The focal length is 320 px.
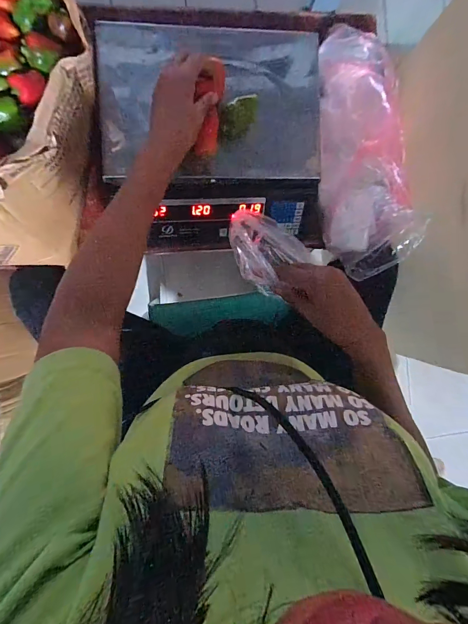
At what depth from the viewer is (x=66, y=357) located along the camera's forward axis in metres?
0.260

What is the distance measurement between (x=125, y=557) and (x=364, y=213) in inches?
23.75

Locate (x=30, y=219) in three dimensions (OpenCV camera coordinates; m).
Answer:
(-0.268, -0.122, 0.425)

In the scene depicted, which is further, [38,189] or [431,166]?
[431,166]

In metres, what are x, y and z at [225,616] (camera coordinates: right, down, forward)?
(-0.004, 0.153, 0.162)

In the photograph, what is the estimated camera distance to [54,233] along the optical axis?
0.481 m

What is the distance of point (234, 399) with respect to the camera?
29.5cm

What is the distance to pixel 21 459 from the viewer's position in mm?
211

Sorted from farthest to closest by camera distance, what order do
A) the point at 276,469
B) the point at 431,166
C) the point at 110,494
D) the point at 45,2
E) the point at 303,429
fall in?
the point at 431,166 → the point at 45,2 → the point at 303,429 → the point at 276,469 → the point at 110,494

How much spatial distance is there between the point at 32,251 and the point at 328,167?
0.493m

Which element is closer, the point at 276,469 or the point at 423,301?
the point at 276,469

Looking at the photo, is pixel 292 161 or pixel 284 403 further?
pixel 292 161

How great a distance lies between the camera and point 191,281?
101.1 cm

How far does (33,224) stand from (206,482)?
1.320 feet

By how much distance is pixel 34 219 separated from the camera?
1.405 feet

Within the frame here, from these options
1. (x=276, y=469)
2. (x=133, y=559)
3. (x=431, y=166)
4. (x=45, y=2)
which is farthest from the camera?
(x=431, y=166)

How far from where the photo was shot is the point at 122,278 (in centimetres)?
35.3

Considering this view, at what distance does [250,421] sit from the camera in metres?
0.281

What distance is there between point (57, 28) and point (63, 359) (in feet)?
1.553

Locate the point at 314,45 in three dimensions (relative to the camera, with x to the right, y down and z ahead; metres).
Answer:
(0.126, -0.417, 0.504)

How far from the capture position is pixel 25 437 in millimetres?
221

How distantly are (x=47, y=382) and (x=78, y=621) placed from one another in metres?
0.147

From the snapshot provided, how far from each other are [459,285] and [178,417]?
1.658 feet
